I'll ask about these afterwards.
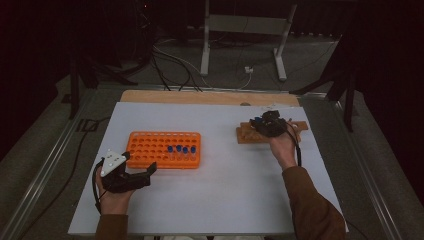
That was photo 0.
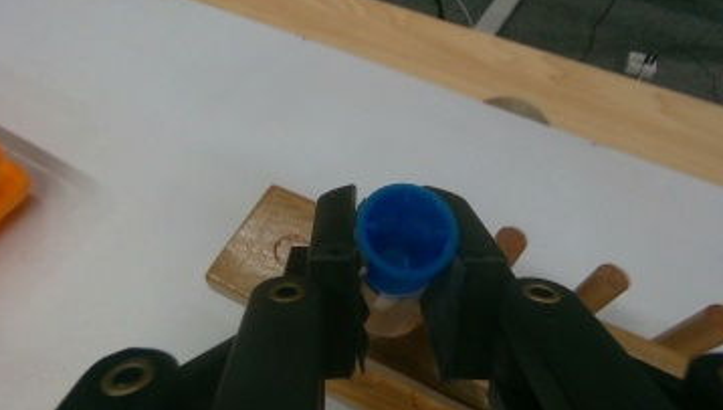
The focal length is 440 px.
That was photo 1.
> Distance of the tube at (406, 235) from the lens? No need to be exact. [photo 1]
86mm
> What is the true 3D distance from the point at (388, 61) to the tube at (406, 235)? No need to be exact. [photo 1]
267mm
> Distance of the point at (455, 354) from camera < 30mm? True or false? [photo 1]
False
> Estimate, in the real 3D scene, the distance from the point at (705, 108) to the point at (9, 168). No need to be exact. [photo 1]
423mm
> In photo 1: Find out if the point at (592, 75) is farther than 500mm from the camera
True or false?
False
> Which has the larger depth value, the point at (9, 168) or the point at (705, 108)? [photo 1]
The point at (705, 108)
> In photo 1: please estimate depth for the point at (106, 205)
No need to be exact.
228mm
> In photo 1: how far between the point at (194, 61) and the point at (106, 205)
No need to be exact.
120mm
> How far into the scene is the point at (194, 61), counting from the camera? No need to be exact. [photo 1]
293mm
